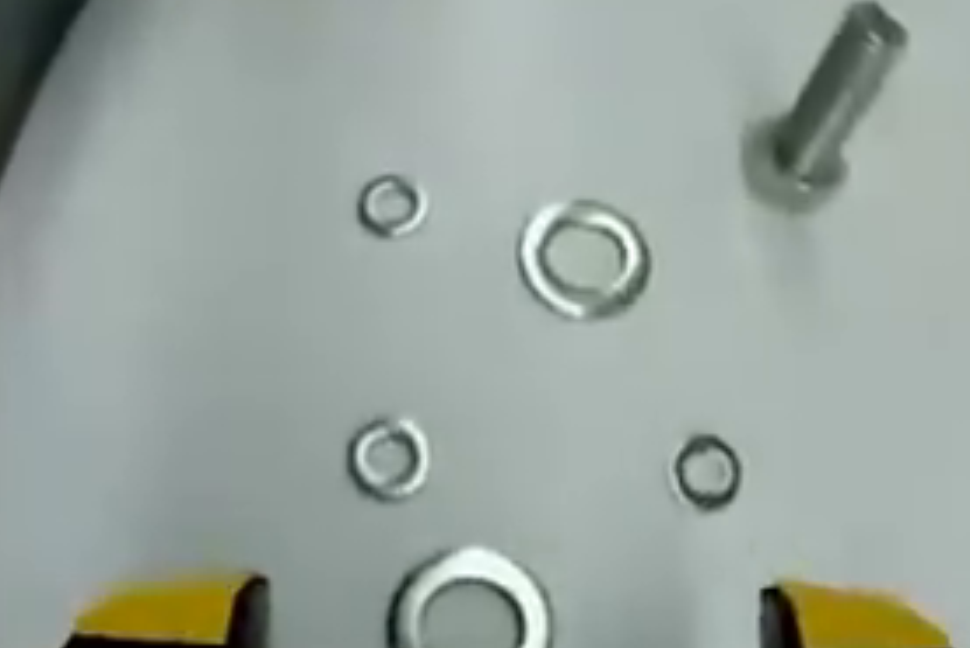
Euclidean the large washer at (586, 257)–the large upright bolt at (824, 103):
3 inches
